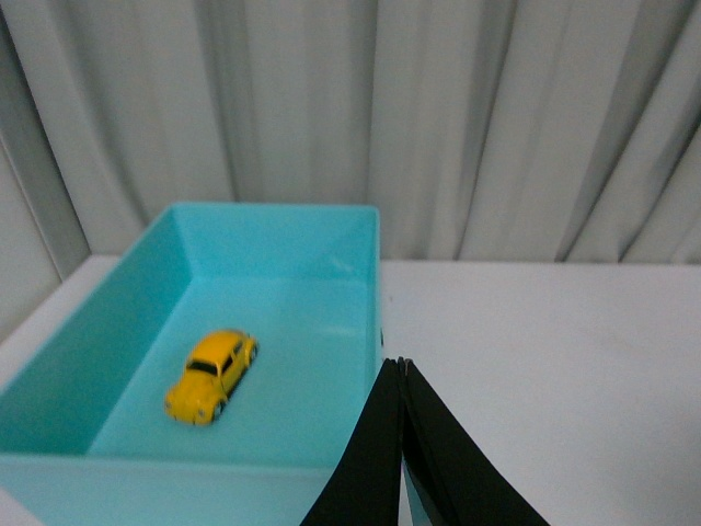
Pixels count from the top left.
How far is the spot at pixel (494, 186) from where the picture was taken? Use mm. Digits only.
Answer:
526
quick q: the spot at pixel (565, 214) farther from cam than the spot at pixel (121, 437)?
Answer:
yes
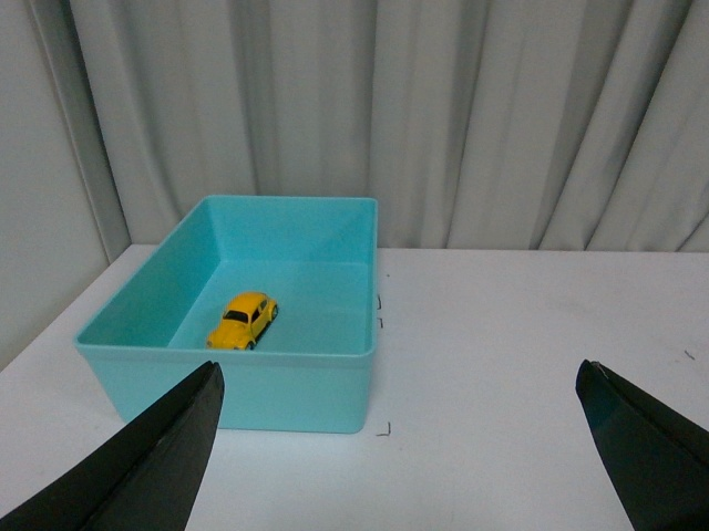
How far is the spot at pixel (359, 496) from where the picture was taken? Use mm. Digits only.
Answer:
341
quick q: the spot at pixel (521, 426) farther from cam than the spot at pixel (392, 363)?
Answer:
no
